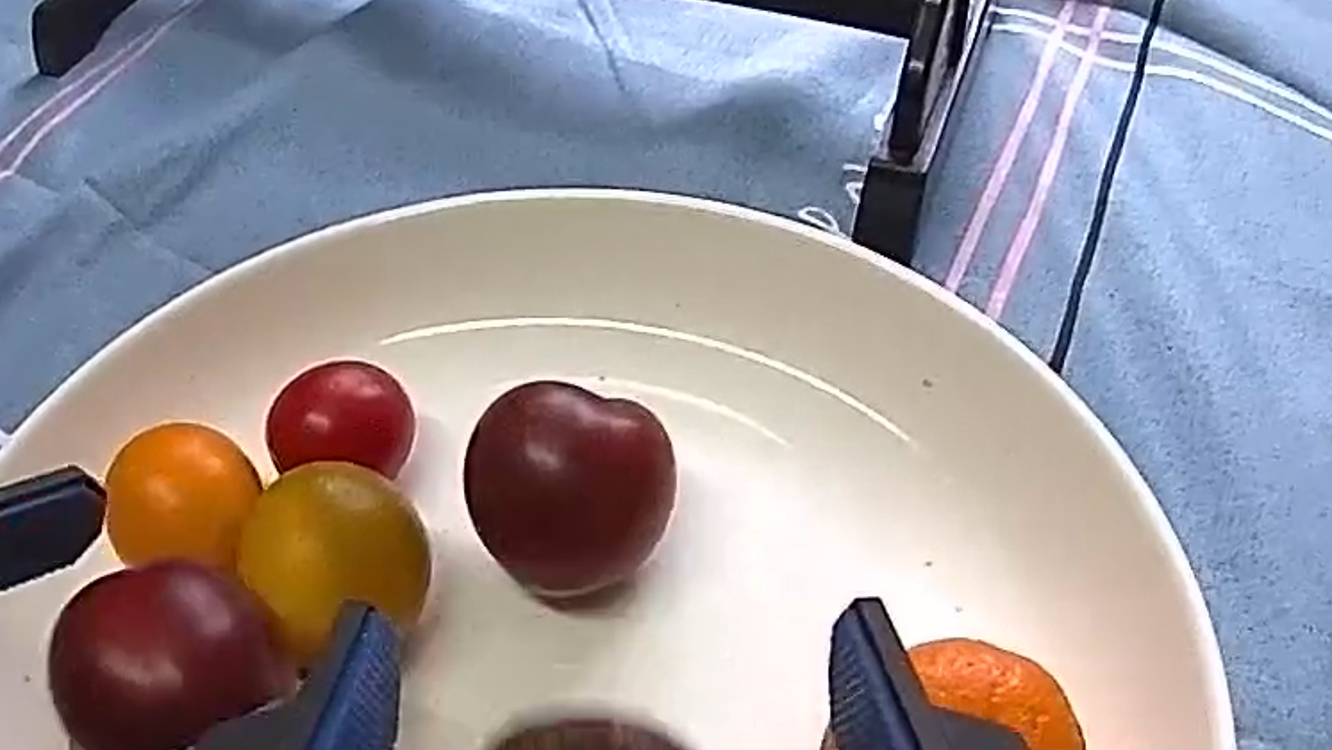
(1) Guess how far the red tomato at (347, 409) is from the lens.
Solution: 224 millimeters.
(2) how wide the red fruit at (566, 474) is?
Solution: 40 millimeters.
(3) For this image, determine the depth of the red fruit at (566, 474).
Solution: 202 millimeters.
